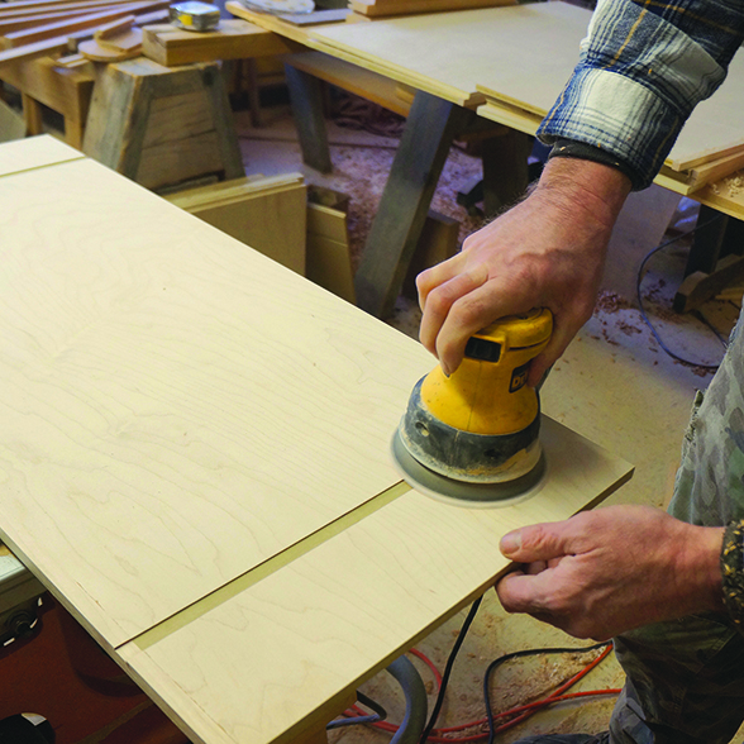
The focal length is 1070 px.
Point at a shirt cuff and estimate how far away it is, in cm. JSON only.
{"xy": [615, 122], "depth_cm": 93.3}
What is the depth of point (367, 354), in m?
1.020
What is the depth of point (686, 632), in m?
1.069
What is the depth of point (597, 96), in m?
0.937
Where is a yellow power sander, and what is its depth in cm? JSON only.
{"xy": [478, 418], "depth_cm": 86.1}
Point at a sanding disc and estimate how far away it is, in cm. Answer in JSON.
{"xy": [462, 489], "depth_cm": 88.6}
